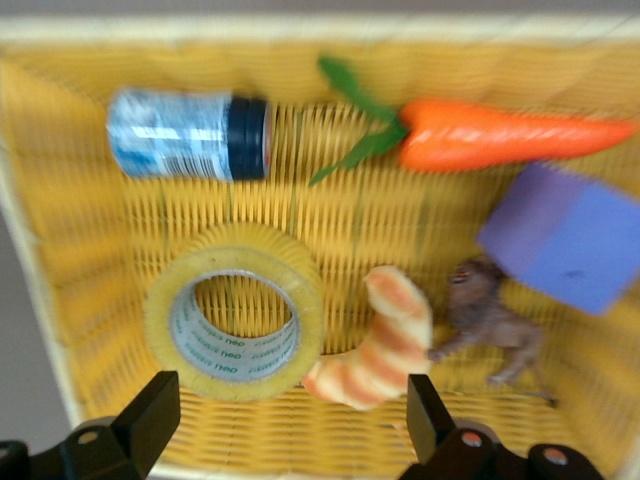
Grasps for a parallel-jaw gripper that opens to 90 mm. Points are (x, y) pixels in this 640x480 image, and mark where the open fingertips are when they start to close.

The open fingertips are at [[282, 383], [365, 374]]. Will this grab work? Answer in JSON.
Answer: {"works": false, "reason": "finger_hits_object"}

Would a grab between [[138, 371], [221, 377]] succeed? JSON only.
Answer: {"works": false, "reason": "finger_hits_object"}

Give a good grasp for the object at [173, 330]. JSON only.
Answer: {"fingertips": [[275, 316], [333, 339]]}

